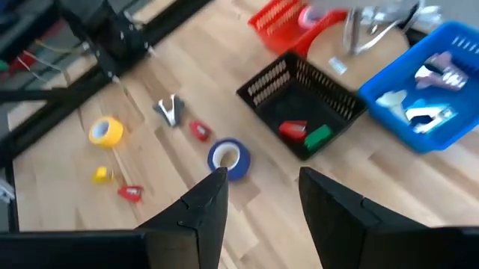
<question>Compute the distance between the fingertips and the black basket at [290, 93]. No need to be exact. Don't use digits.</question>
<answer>Thirty-one centimetres.</answer>
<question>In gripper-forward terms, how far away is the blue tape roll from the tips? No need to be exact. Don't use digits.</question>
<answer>Twenty-four centimetres.</answer>
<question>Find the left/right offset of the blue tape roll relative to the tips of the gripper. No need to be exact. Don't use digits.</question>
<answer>Four centimetres left.</answer>
